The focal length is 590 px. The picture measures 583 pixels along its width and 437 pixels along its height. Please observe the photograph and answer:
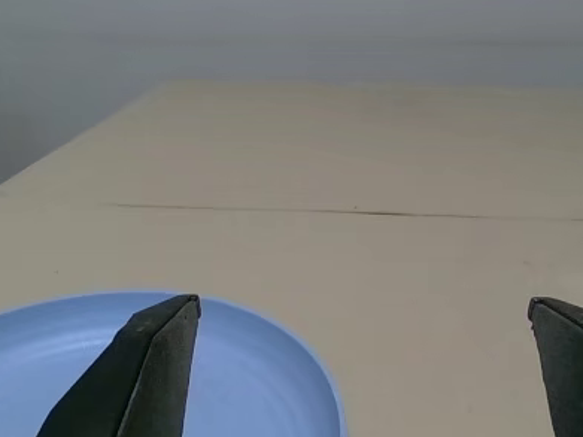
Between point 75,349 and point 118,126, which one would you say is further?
point 118,126

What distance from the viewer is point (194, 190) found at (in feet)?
1.72

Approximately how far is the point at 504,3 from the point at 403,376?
123.0cm

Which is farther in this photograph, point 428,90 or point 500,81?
point 500,81

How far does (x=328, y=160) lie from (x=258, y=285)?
0.27 metres

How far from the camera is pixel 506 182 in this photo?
0.54 m

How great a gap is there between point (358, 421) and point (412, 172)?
35.6 centimetres

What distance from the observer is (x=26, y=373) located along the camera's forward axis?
0.27 meters

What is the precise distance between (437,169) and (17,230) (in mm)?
376

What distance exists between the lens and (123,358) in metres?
0.09

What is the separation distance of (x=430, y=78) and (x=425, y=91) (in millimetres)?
460

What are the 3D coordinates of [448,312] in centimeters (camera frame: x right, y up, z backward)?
(8.9, -5.3, -32.8)

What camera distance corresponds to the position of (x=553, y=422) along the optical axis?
4.07 inches

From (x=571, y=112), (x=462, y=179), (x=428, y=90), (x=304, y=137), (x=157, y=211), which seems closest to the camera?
(x=157, y=211)

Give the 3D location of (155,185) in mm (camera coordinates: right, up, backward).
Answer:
(-121, 29, -535)

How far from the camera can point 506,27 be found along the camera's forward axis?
4.307ft

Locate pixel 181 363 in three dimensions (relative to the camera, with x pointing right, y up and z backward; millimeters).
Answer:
(-21, -27, -110)

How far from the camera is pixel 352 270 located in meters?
0.38

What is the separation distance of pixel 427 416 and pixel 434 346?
0.06 metres

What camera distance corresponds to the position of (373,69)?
1385 mm

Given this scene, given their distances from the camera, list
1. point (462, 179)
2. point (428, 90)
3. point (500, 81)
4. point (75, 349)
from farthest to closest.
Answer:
1. point (500, 81)
2. point (428, 90)
3. point (462, 179)
4. point (75, 349)

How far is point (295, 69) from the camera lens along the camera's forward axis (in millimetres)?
1408

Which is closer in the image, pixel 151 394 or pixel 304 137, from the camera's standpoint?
pixel 151 394
